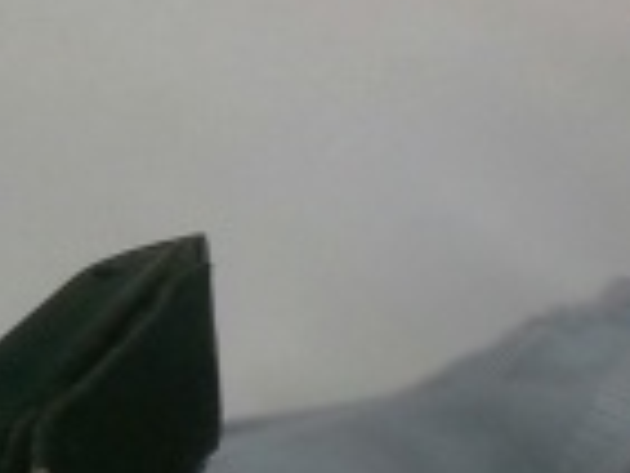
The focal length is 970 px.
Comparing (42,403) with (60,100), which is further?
(60,100)

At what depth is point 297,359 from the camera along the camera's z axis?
224mm

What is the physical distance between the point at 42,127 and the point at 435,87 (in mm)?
114

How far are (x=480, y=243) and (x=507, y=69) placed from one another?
52 mm

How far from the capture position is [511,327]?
0.209 meters

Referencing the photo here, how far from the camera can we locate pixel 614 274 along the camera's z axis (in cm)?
20.6

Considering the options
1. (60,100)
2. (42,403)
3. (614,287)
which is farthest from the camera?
(60,100)

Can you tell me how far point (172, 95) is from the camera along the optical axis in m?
0.281

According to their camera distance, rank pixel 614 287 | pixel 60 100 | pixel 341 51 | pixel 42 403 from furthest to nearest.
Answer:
pixel 60 100 → pixel 341 51 → pixel 614 287 → pixel 42 403

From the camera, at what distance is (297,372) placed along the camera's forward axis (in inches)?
8.73

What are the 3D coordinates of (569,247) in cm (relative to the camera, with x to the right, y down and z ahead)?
(5.7, 0.3, 21.3)

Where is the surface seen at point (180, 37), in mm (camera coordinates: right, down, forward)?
(-37, -57, 292)

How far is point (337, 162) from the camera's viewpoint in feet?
0.816

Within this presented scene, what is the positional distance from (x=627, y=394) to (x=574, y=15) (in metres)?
0.119

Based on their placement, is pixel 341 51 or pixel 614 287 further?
pixel 341 51

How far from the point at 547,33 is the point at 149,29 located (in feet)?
0.391

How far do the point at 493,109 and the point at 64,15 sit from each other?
144 mm

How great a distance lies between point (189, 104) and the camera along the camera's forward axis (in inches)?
10.88

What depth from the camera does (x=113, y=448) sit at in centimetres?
7.9

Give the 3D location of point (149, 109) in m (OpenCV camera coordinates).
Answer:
(-0.044, -0.035, 0.281)

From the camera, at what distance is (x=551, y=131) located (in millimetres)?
231

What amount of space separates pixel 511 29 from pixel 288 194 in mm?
73
